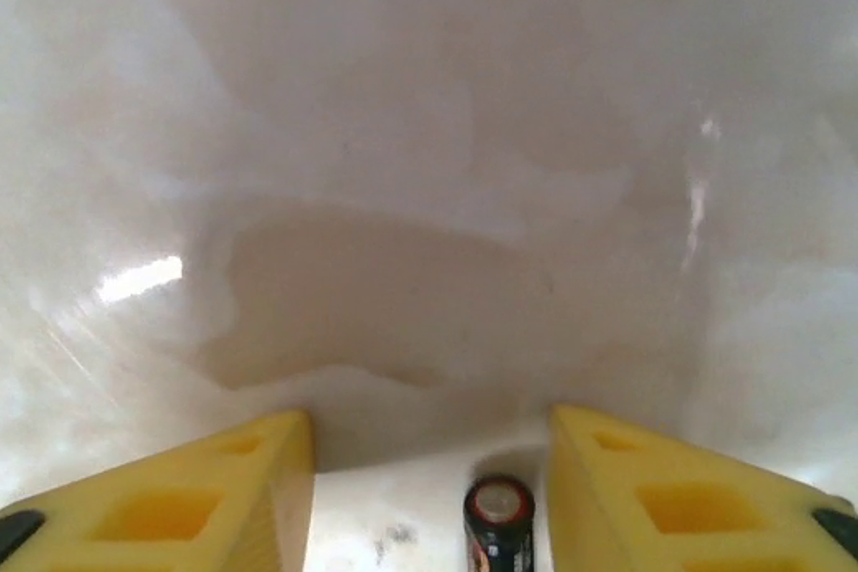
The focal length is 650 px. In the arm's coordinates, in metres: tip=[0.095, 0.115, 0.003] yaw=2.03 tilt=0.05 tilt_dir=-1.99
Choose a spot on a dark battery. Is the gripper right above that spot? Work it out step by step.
Dark battery: at (500, 503)
Spot straight below the gripper: (426, 442)
Error right in the picture ≈ 0.011 m
Error up in the picture ≈ -0.008 m
Picture right, in the arm's axes = (cos(yaw), sin(yaw)) = (cos(2.03), sin(2.03)) = (-0.443, 0.896)
Picture up, in the arm's axes = (-sin(yaw), cos(yaw)) = (-0.896, -0.443)
Move = error right × picture right + error up × picture up = 0.011 × (-0.443, 0.896) + (-0.008) × (-0.896, -0.443) = (0.002, 0.013) m
Target = tip + move = (0.095, 0.115) + (0.002, 0.013) = (0.097, 0.128) m
Length of the move = √(0.002² + 0.013²) = 0.013 m
Lined up (within 0.02 m)? 0.013 < 0.02, so yes
